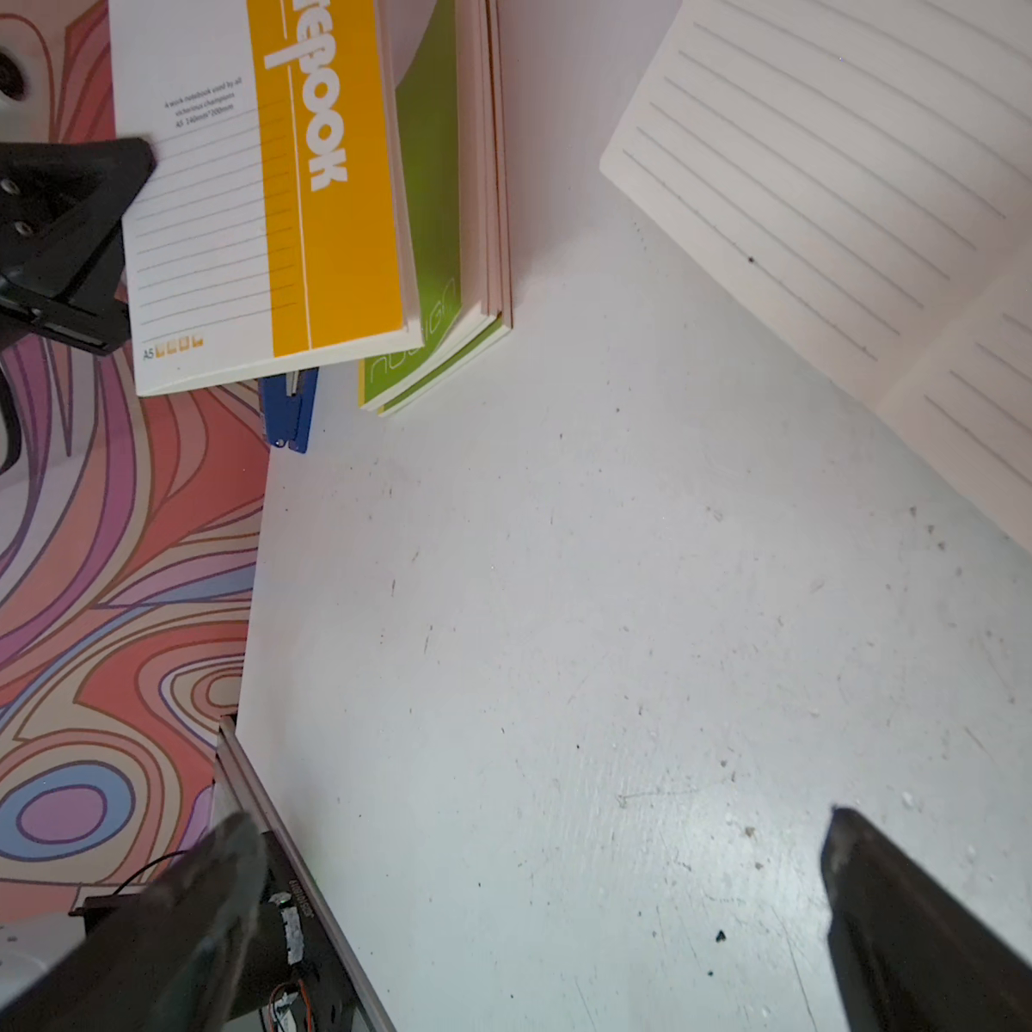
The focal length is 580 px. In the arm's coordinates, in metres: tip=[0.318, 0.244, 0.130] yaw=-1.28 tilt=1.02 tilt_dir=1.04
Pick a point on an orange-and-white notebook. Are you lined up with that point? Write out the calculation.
Orange-and-white notebook: pixel (276, 196)
Going straight down, the gripper lands at: (846, 757)
Error right in the picture: about -0.170 m
Error up in the picture: about 0.210 m
Picture right, in the arm's axes = (cos(yaw), sin(yaw)) = (cos(-1.28), sin(-1.28)) = (0.287, -0.958)
Picture up, in the arm's axes = (-sin(yaw), cos(yaw)) = (0.958, 0.287)
Move = error right * picture right + error up * picture up = -0.170 * (0.287, -0.958) + 0.210 * (0.958, 0.287) = (0.152, 0.223) m
Goal = tip + move = (0.318, 0.244) + (0.152, 0.223) = (0.470, 0.467) m
Distance to move = sqrt(0.152^2 + 0.223^2) = 0.270 m
Lined up (within 0.02 m)? 0.270 >= 0.02, so no
